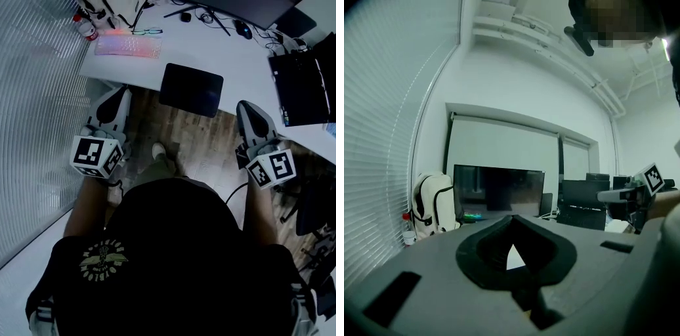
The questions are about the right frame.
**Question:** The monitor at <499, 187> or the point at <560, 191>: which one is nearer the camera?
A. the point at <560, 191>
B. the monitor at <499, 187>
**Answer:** B. the monitor at <499, 187>

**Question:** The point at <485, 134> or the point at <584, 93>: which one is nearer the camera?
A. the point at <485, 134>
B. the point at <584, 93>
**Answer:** A. the point at <485, 134>

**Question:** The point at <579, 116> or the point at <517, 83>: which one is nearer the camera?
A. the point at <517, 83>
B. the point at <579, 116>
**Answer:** A. the point at <517, 83>

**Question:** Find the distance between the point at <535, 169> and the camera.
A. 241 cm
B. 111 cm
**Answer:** B. 111 cm

